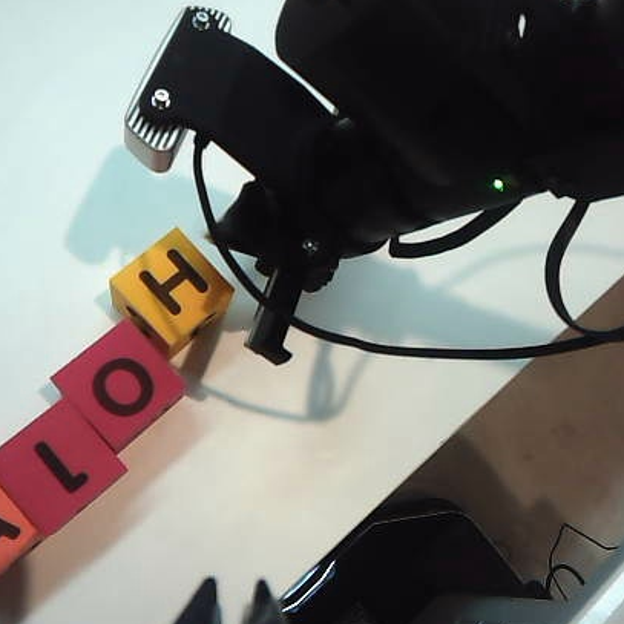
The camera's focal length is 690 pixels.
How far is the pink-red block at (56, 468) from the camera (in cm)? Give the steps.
Physical size ≈ 5.1 cm
Edge pixels: (22, 429), (86, 503)
Size in pixels = sqrt((86 - 22)^2 + (503 - 429)^2) = 98 px
Depth = focal length * physical size / size in pixels = 690 * 5.1 / 98 = 35.9 cm
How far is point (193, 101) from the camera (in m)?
0.294
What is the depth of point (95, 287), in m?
0.436
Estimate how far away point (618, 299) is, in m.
1.424
